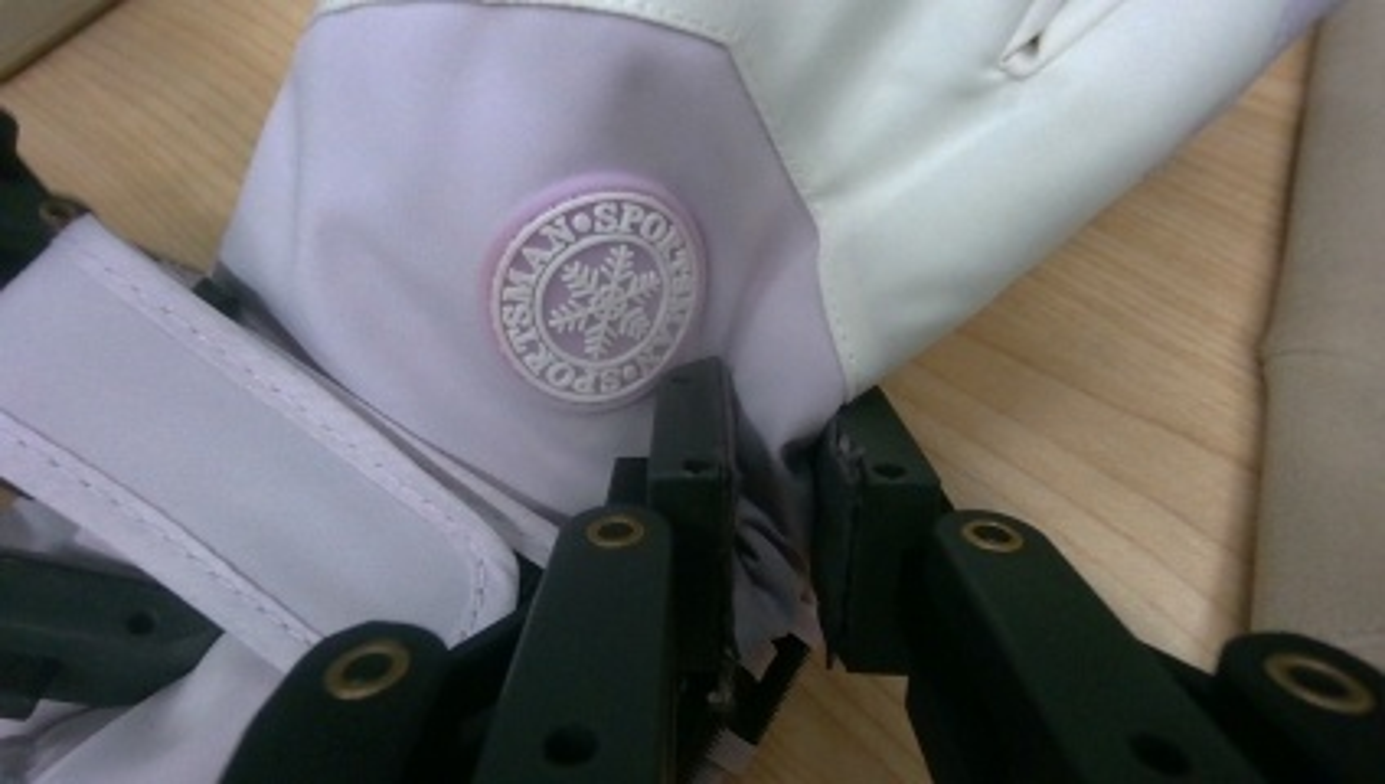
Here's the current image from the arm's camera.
Input: What is the direct line distance between the round pale badge seen at (599, 266) and the fabric seen at (1321, 596)?
Output: The estimated distance from the fabric seen at (1321, 596) to the round pale badge seen at (599, 266) is 12.3 centimetres.
Input: From where the camera stands, is the round pale badge or the fabric seen at (1321, 596) closer?
Output: Between the round pale badge and the fabric seen at (1321, 596), the lens is nearest to the round pale badge.
Input: Check whether the round pale badge measures more than 4 centimetres from side to side.
Output: no
